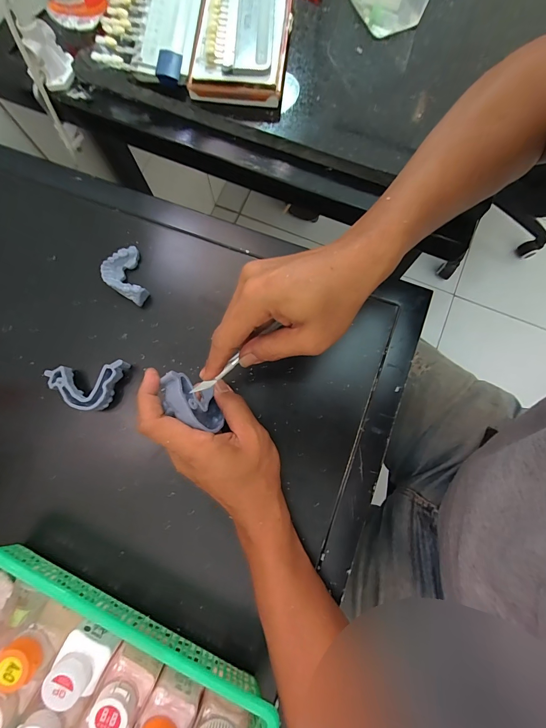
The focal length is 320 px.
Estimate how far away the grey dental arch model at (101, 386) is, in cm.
34.6
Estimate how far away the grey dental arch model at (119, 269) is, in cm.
37.0
